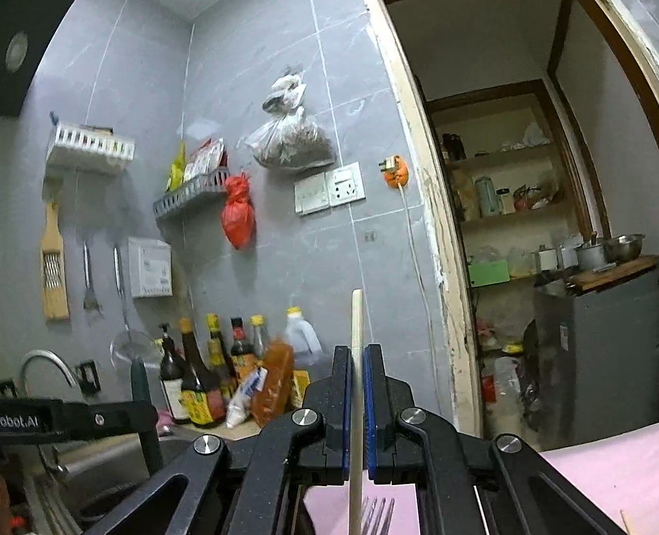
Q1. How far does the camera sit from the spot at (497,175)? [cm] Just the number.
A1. 173.2

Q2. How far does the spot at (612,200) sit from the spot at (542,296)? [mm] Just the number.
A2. 706

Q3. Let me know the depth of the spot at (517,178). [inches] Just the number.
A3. 65.9

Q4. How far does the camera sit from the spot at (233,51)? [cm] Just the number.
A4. 88.9

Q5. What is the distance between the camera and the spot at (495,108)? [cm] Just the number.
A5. 167.5

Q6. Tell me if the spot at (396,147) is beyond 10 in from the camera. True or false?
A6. true

